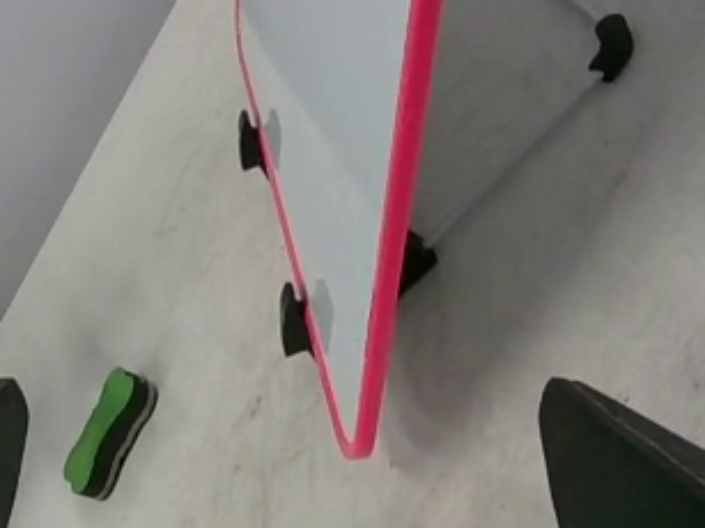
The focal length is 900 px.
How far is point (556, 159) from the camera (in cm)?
32.4
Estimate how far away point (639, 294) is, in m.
0.27
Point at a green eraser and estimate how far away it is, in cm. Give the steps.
Position in the image: (129, 398)
Edges: (80, 494), (139, 377)
Apparent size = sqrt((139 - 80)^2 + (494 - 377)^2) = 131 px
Real size: about 7.3 cm
Distance from the camera = focal length * real size / apparent size = 900 * 7.3 / 131 = 50.2 cm
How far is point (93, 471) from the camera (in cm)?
49.5
